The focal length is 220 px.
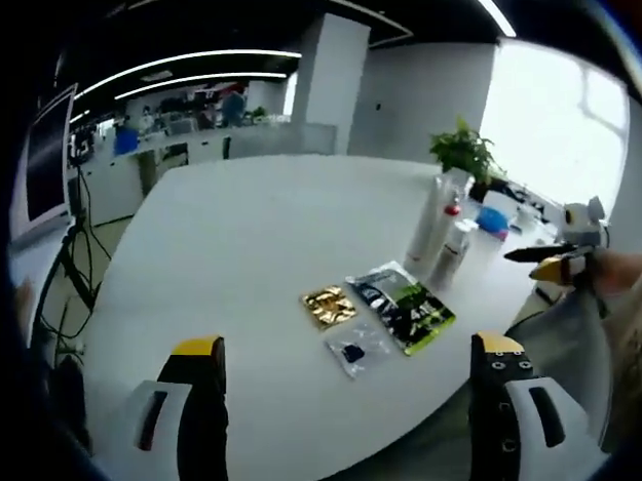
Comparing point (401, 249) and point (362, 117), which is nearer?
point (401, 249)

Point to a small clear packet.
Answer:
(355, 351)

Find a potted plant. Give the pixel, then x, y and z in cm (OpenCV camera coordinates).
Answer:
(463,153), at (65.8, -41.9, 80.0)

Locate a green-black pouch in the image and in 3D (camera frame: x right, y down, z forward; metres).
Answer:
(403, 306), at (0.122, 0.099, 0.299)

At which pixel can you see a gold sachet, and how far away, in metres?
[328, 306], 0.298 metres

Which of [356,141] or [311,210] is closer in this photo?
[311,210]

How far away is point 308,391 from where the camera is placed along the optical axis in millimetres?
191

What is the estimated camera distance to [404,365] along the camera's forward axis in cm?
22.0

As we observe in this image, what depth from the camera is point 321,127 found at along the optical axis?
1.89m

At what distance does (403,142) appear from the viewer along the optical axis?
2.62m

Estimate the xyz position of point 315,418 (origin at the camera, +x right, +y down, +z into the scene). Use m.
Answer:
(-0.010, 0.178, 0.164)

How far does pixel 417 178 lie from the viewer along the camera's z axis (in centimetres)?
102.1

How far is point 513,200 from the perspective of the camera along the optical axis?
1.674ft

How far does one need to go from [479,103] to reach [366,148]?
6.393ft

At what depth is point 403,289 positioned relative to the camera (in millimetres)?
328

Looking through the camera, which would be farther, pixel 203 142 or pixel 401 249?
pixel 203 142

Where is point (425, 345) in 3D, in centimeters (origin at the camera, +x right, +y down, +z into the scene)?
(13.8, 14.1, 24.3)

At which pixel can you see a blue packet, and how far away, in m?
[492, 222], 0.555 m

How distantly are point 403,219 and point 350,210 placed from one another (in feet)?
0.48

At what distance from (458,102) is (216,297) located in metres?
2.85

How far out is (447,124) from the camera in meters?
2.00

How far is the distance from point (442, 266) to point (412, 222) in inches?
10.19
